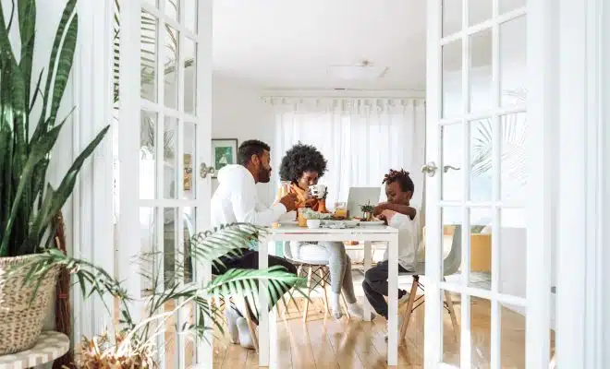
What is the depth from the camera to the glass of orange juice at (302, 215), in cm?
353.1
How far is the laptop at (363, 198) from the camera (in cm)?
476.6
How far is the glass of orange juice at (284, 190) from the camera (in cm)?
494.1
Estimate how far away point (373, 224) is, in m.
3.586
